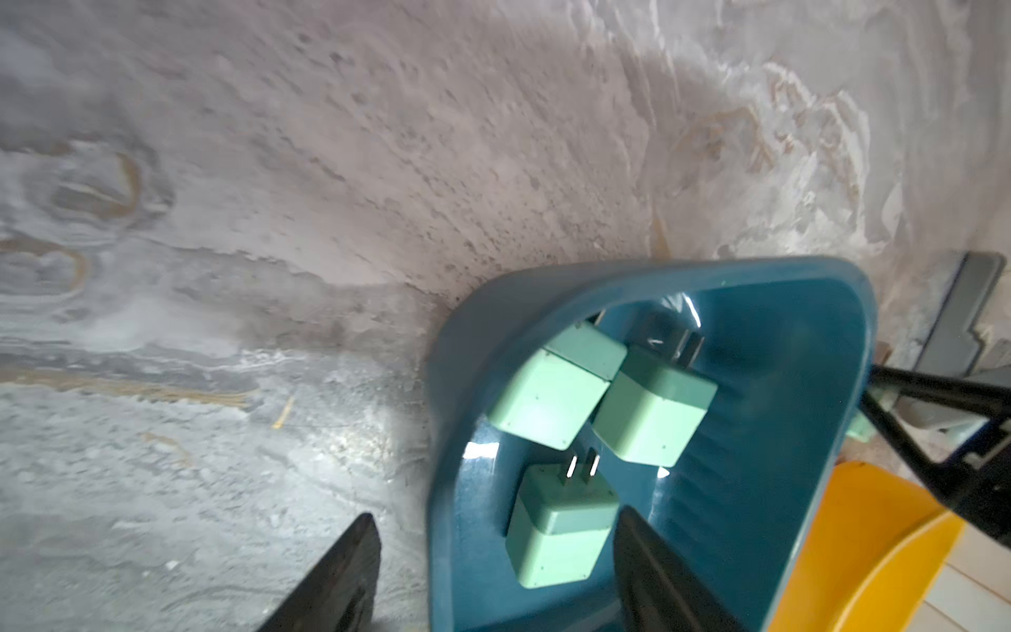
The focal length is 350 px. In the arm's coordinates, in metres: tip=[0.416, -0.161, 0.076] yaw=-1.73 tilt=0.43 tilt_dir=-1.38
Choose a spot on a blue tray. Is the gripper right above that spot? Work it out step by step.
Blue tray: at (788, 314)
Spot straight below the gripper: (442, 408)
Offset right in the image ≈ 0.129 m
Offset up in the image ≈ 0.036 m
Image right, in the arm's axes = (cos(yaw), sin(yaw)) = (cos(-1.73), sin(-1.73)) = (-0.159, -0.987)
Image up, in the arm's axes = (-sin(yaw), cos(yaw)) = (0.987, -0.159)
Move = offset right × image right + offset up × image up = 0.129 × (-0.159, -0.987) + 0.036 × (0.987, -0.159) = (0.015, -0.133) m
Goal = tip + move = (0.416, -0.161) + (0.015, -0.133) = (0.431, -0.294) m
Distance to move = √(0.015² + (-0.133)²) = 0.134 m
Lined up (within 0.02 m)? 0.134 ≥ 0.02, so no
